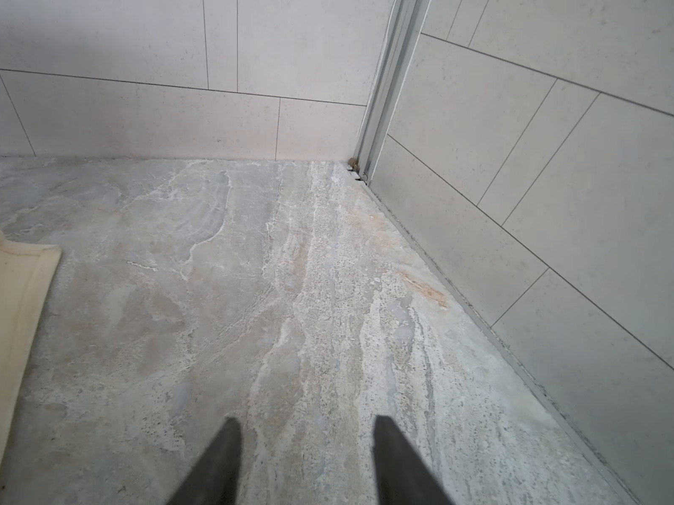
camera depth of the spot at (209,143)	0.396 m
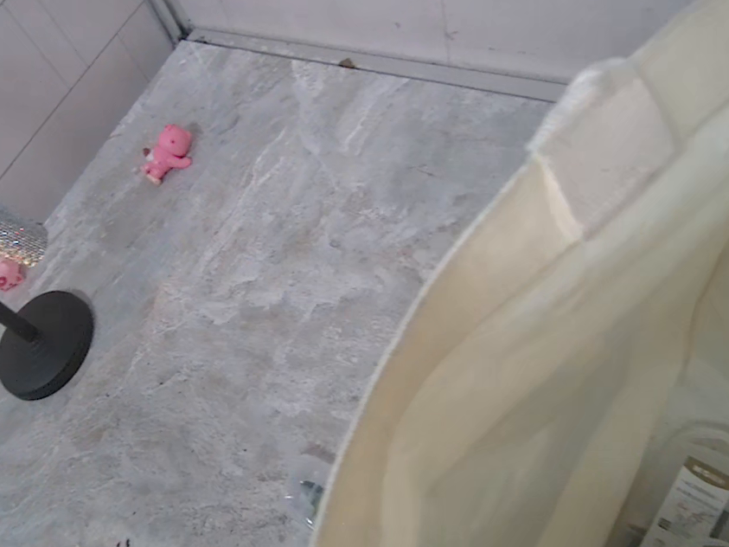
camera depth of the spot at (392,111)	0.606 m
